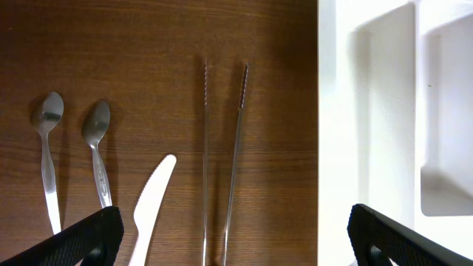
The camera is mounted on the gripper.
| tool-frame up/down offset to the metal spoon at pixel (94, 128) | 26 mm down |
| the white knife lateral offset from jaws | 87 mm to the left |
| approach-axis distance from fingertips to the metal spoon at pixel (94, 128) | 141 mm |
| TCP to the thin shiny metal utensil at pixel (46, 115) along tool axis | 142 mm |
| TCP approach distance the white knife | 111 mm |
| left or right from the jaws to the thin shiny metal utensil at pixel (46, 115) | left |
